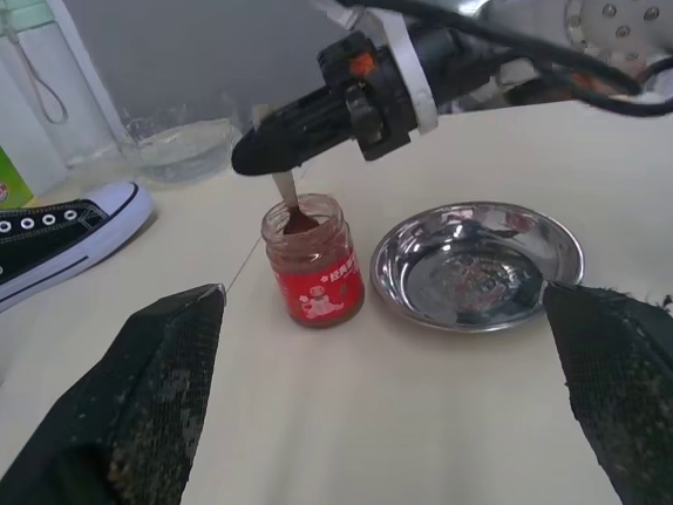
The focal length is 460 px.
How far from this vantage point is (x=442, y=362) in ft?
0.91

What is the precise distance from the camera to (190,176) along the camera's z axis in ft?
1.95

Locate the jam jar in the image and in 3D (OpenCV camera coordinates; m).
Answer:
(315, 267), at (-0.013, 0.010, 0.291)

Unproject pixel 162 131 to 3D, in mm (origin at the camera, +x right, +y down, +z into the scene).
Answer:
(-243, -169, 652)

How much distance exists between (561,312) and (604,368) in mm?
19

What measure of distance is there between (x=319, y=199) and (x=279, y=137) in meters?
0.07

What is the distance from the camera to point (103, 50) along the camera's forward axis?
2.446ft

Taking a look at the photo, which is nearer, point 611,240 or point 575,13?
point 575,13

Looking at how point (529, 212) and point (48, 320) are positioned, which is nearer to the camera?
point (529, 212)

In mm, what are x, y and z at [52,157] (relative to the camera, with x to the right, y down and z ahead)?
(-359, -120, 590)

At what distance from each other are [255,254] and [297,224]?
133 mm

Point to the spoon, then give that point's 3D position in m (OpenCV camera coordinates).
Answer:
(287,199), at (-0.031, -0.033, 0.298)

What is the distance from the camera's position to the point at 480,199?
1.347ft

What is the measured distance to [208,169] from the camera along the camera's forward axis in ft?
1.97

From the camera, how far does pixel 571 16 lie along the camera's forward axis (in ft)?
0.70

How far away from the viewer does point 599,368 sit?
0.08 m

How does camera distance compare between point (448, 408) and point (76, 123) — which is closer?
point (448, 408)

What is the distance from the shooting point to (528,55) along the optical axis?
0.668ft

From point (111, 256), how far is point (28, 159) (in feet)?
0.65
